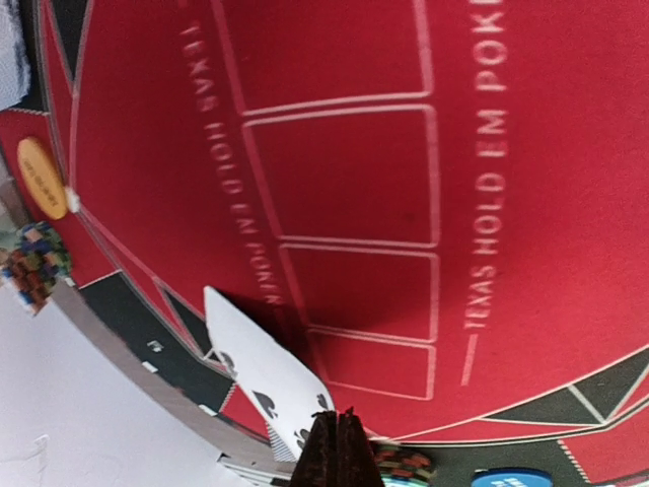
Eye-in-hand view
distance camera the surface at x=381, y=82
Roughly 2.5 inches
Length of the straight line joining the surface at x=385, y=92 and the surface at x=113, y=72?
Roughly 3.4 inches
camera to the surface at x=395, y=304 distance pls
Roughly 3.9 inches
